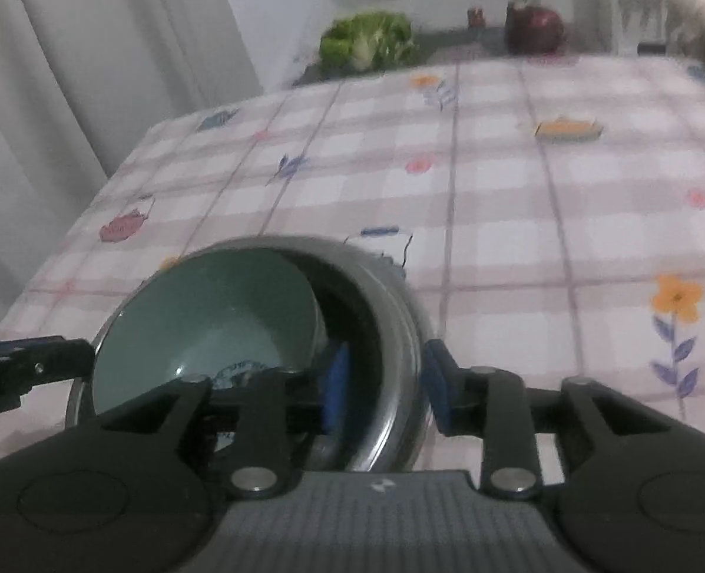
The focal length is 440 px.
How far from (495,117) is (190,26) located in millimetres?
1661

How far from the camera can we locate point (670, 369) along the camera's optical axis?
0.175 m

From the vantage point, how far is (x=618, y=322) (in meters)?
0.203

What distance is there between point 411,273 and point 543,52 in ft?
1.570

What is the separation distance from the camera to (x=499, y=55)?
60.3cm

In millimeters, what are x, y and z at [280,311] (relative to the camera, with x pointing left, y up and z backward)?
(33, -11, -196)

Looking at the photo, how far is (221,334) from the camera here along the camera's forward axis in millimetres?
208

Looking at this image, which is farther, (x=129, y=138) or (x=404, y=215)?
(x=129, y=138)

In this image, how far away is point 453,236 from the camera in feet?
0.930

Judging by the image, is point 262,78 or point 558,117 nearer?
point 558,117

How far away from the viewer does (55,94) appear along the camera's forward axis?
3.357 ft

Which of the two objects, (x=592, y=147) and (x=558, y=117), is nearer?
(x=592, y=147)

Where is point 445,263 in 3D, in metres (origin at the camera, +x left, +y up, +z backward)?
(-0.058, 0.014, -0.269)

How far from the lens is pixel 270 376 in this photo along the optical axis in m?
0.098

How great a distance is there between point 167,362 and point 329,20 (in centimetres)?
218.6

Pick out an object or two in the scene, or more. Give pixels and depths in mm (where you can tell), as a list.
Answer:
- green ceramic bowl [212,323]: 209 mm
- steel bowl [407,312]

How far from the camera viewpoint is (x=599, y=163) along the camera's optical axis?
289 millimetres

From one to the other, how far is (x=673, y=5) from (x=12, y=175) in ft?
5.234
